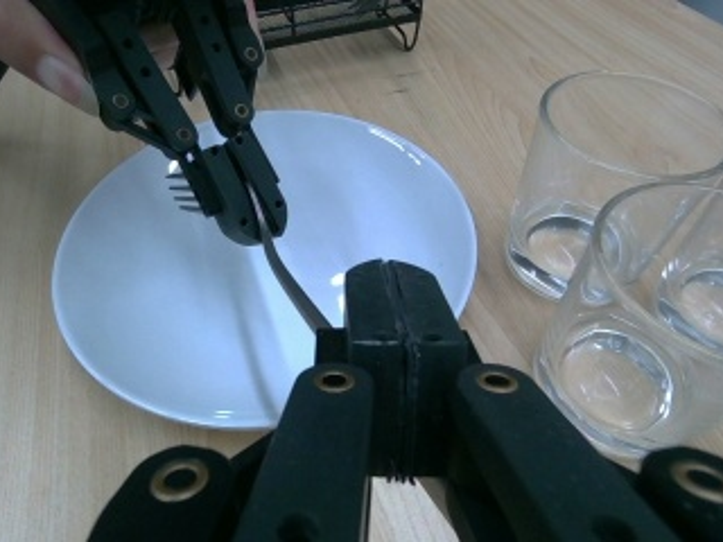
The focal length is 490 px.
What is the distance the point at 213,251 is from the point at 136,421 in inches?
3.62

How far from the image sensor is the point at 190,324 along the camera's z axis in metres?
0.227

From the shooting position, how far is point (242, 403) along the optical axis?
19.1 centimetres

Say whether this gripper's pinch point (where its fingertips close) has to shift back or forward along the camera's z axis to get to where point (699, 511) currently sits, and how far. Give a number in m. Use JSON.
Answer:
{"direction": "back", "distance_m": 0.059}

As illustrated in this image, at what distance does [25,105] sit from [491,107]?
1.120ft

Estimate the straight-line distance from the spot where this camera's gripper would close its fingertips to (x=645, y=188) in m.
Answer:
0.113

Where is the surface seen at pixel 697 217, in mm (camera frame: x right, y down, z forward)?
(125, -20, 187)

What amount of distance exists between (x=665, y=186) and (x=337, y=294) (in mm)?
140

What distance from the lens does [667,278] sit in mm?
231

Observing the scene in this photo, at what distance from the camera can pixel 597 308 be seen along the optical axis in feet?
0.531

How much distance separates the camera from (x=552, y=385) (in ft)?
0.671

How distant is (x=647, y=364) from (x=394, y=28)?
343mm

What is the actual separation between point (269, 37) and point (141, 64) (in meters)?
0.214

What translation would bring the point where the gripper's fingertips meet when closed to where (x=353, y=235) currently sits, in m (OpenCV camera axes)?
(-0.009, -0.025, 0.149)

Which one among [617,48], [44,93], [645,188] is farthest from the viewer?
[617,48]

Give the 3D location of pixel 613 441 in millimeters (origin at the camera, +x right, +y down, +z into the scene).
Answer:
(98, 66, 194)

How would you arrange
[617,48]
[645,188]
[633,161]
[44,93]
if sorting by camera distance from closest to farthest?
[645,188], [633,161], [44,93], [617,48]

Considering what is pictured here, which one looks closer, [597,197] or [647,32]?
[597,197]

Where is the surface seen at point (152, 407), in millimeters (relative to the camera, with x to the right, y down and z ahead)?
(-78, 51, 179)

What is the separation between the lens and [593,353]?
21.3cm

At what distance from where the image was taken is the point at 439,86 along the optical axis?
36.7 cm

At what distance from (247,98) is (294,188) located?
0.333ft

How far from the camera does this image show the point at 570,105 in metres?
0.222

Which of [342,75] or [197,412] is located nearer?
[197,412]

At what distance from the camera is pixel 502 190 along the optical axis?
29.5 cm

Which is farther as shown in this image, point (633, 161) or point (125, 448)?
point (633, 161)

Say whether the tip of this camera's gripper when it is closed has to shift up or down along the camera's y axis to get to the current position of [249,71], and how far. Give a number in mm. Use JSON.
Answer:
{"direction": "up", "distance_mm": 83}
